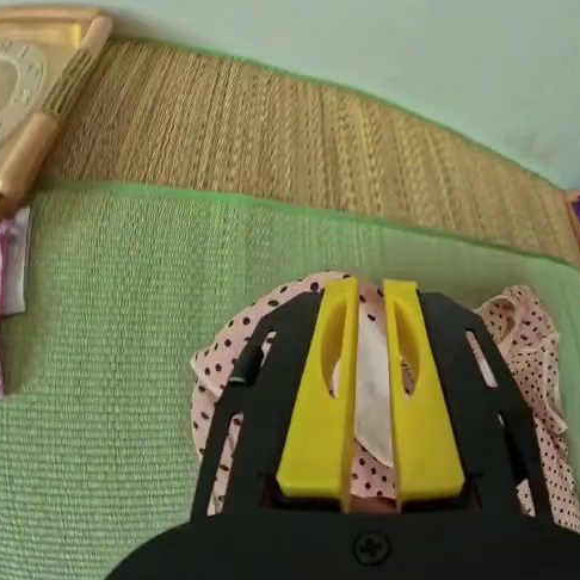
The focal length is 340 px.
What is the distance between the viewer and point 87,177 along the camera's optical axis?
384 millimetres

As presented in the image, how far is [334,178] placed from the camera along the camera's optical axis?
507 millimetres

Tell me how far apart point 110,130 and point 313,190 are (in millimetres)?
308

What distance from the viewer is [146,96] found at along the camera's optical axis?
45.0 cm

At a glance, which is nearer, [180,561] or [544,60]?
[180,561]

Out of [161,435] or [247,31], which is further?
[247,31]

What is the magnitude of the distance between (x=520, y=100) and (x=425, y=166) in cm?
32.7

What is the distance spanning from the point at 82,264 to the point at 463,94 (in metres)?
0.764

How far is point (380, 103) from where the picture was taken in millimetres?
622

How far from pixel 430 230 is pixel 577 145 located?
670 mm

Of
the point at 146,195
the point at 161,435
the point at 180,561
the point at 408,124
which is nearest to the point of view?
the point at 180,561

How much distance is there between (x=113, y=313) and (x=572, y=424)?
0.821 metres

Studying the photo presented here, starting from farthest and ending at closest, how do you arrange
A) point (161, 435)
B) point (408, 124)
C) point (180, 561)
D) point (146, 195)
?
point (408, 124) → point (146, 195) → point (161, 435) → point (180, 561)

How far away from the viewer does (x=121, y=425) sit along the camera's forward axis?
0.308 meters

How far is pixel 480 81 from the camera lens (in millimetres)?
553

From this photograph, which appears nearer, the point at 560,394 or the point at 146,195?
the point at 146,195

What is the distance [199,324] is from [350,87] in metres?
0.548

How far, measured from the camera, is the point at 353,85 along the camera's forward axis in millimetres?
605

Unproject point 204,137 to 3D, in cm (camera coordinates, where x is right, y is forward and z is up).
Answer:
(-13.0, 45.5, 21.4)

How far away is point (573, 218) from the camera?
77.7 centimetres

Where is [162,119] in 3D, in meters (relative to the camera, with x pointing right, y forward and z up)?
(-0.195, 0.444, 0.240)

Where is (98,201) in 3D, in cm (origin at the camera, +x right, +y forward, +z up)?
(-23.9, 37.8, 10.5)

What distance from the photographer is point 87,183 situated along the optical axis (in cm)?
38.1
